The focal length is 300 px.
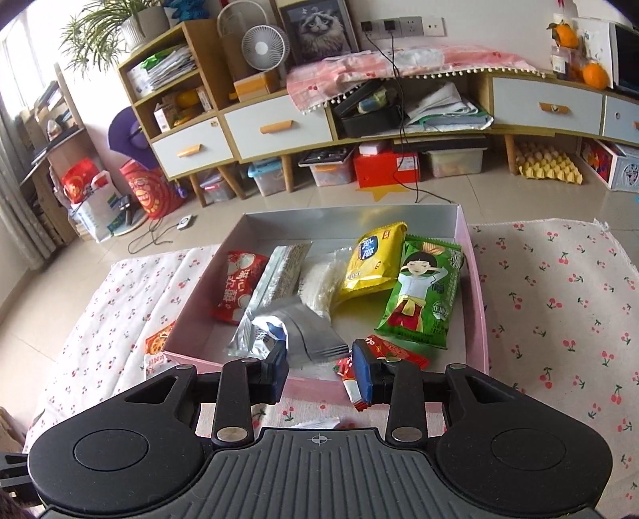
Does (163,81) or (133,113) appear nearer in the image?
(163,81)

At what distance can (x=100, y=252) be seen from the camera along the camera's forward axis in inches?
55.11

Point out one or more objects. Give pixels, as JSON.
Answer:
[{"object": "silver packet", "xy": [296, 331]}]

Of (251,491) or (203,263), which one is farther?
(203,263)

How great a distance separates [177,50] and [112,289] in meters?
0.90

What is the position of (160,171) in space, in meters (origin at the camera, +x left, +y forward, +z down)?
(0.793, 1.258, -0.515)

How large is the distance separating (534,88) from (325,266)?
0.94m

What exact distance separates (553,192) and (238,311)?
107.5 centimetres

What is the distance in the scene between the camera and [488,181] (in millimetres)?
899

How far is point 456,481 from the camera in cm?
4.0

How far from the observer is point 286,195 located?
115.0cm

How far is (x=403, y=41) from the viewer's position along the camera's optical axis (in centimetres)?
83.1

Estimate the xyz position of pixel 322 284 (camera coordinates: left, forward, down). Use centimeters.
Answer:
(-0.2, 26.4, 0.8)

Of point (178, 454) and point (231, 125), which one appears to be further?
point (231, 125)

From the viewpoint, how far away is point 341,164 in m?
1.02

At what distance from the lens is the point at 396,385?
0.08 metres

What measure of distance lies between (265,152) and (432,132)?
589 mm

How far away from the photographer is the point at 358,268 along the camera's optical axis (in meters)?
0.27
